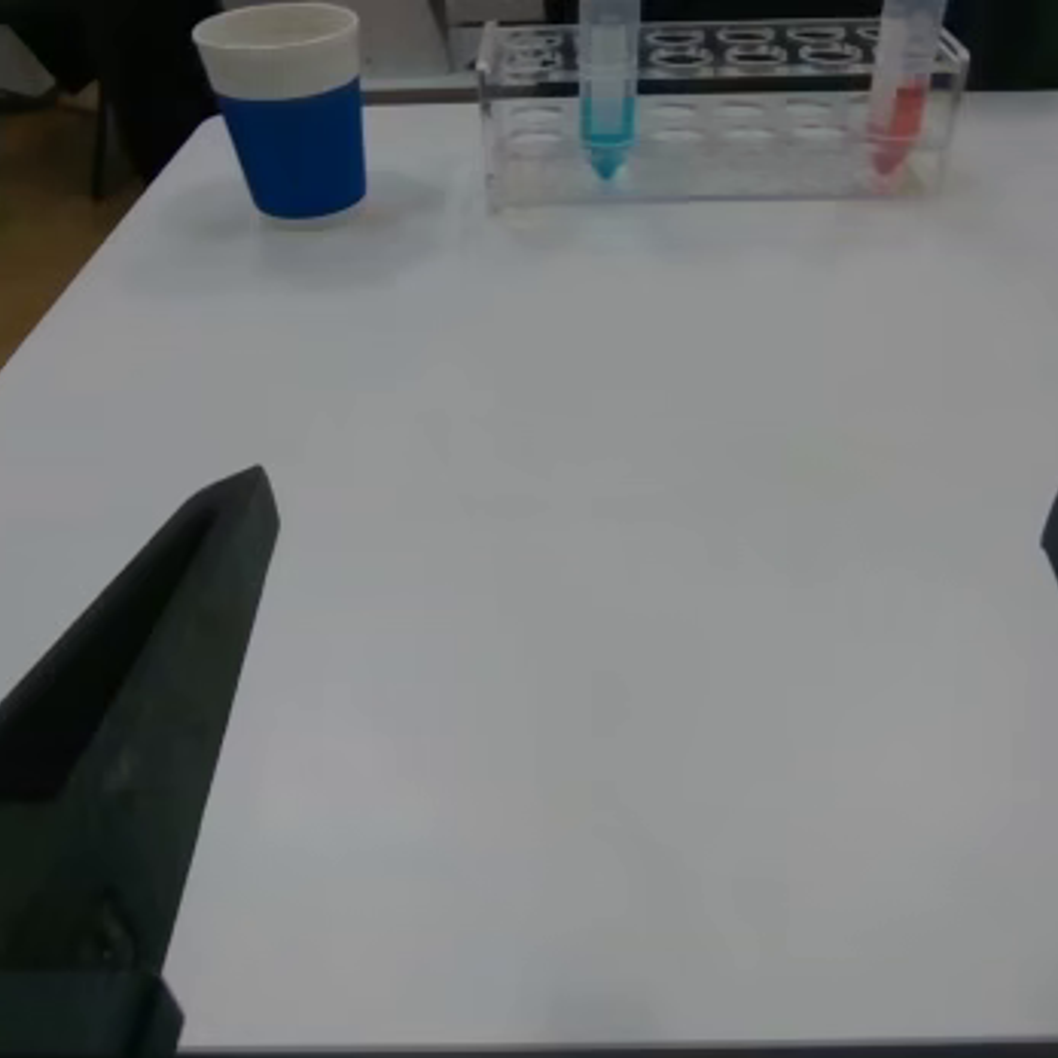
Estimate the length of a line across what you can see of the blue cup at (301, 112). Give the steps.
Physical size: about 6.3 cm
Edges: (224, 116), (361, 109)
Size in pixels = sqrt((361 - 224)^2 + (116 - 109)^2) = 137 px
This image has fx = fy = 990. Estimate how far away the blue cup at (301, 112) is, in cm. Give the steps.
Distance from the camera = focal length * physical size / size in pixels = 990 * 6.3 / 137 = 45.5 cm
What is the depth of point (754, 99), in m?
0.495
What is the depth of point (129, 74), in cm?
203.2
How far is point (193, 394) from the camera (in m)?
0.395
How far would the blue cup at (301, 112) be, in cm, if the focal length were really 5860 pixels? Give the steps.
Distance from the camera = focal length * physical size / size in pixels = 5860 * 6.3 / 137 = 269.5 cm
